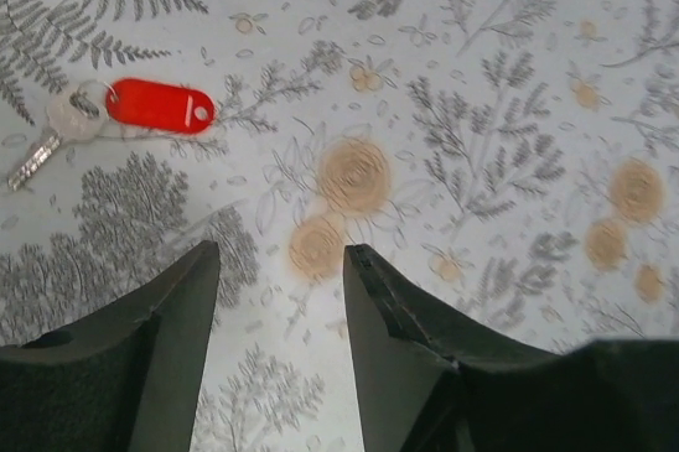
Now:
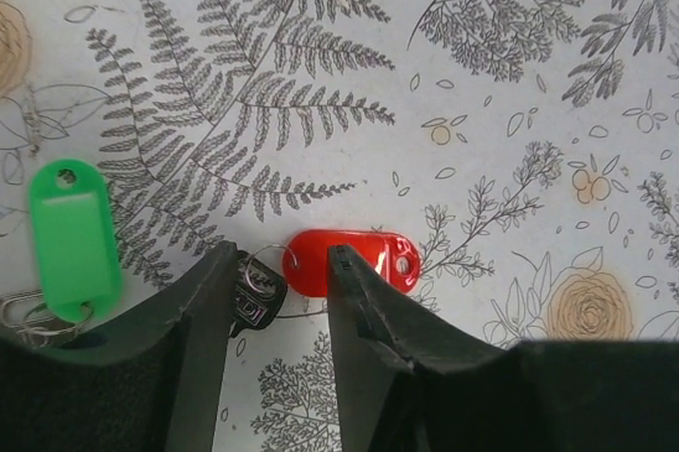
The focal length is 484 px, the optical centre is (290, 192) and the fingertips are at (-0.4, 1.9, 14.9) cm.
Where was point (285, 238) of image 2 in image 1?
[111, 82]
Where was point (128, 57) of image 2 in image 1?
out of view
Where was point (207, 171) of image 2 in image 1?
[57, 28]
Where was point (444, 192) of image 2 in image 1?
[242, 67]
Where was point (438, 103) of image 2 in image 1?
[244, 3]
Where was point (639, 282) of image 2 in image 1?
[399, 155]
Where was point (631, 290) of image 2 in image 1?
[391, 160]
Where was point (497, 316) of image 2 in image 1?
[276, 162]
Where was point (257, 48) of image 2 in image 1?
out of view
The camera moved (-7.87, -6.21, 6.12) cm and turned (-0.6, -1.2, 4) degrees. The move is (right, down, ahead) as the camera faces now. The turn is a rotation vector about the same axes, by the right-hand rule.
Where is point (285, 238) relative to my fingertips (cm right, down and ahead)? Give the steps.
Match in image 1: (111, 82)
Lens distortion: small
Without the rotation = (111, 82) rotated by (0.6, 1.2, -4) degrees = (115, 90)
Disparity in x = 115 − 285 = -170 px
Pixels from centre = 115 − 290 = -175 px
Depth = (focal length × move right − pixels from centre × move ahead) ÷ disparity = (484 × (-7.87) − (-175) × 6.12) ÷ (-170) = (-3809.08 − (-1071)) ÷ (-170) = -2738.08 ÷ (-170) = 16.1 cm
Right of the camera = (x − centre x) × depth ÷ focal length = (285 − 290) × 16.1 ÷ 484 = -0.2 cm
Down from the camera = (y − centre y) × depth ÷ focal length = (238 − 192) × 16.1 ÷ 484 = 1.5 cm
Offset = (right, down, depth) − fingertips = (-0.2, 1.5, 16.1) − (-0.4, 1.9, 14.9) = (0.2, -0.4, 1.2) cm
If I closed now, would that point be between the fingertips? maybe
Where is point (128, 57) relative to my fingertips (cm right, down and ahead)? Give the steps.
Match in image 1: out of view, so can't triangulate
Estimated depth ≈ 15.4 cm
Right of the camera = (x − centre x) × depth ÷ focal length = (128 − 290) × 15.4 ÷ 484 = -5.2 cm
Down from the camera = (y − centre y) × depth ÷ focal length = (57 − 192) × 15.4 ÷ 484 = -4.3 cm
Offset = (right, down, depth) − fingertips = (-5.2, -4.3, 15.4) − (-0.4, 1.9, 14.9) = (-4.8, -6.2, 0.5) cm
If I closed now, would that point be between the fingertips? no
